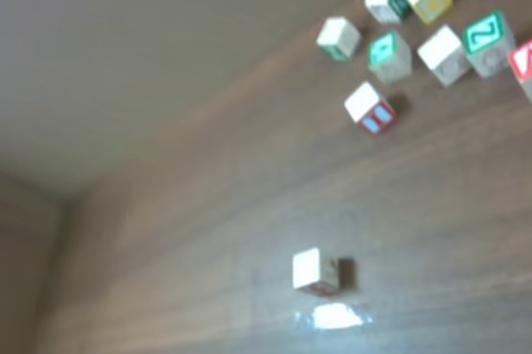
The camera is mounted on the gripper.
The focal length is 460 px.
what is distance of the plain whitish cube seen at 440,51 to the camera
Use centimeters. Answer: Its depth is about 38.3cm.
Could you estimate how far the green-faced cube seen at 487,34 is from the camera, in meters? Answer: Estimated at 0.355m.
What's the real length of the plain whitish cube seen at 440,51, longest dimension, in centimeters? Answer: I'd put the plain whitish cube seen at 440,51 at 4.2cm.
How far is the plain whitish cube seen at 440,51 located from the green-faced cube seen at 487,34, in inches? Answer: It's about 1.6in.
